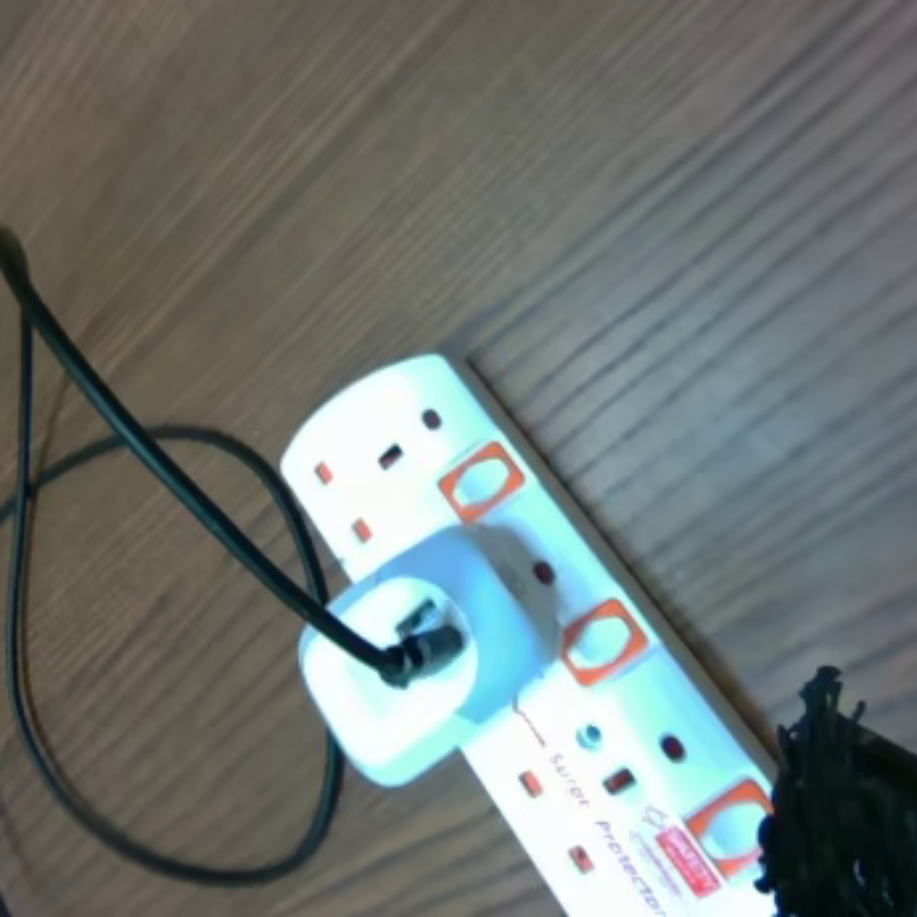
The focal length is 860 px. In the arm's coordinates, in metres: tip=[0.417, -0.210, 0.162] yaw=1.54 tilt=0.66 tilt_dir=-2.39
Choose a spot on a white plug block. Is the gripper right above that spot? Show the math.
White plug block: at (387, 717)
Spot straight below the gripper: (663, 571)
Gap right in the picture ≈ -0.058 m
Gap up in the picture ≈ -0.036 m
Picture right, in the arm's axes = (cos(yaw), sin(yaw)) = (cos(1.54), sin(1.54)) = (0.031, 1.000)
Picture up, in the arm's axes = (-sin(yaw), cos(yaw)) = (-1.000, 0.031)
Move = gap right * picture right + gap up * picture up = -0.058 * (0.031, 1.000) + (-0.036) * (-1.000, 0.031) = (0.034, -0.059) m
Goal = tip + move = (0.417, -0.210) + (0.034, -0.059) = (0.451, -0.269) m
Distance to move = sqrt(0.034^2 + (-0.059)^2) = 0.068 m
Lined up (within 0.02 m)? 0.068 >= 0.02, so no
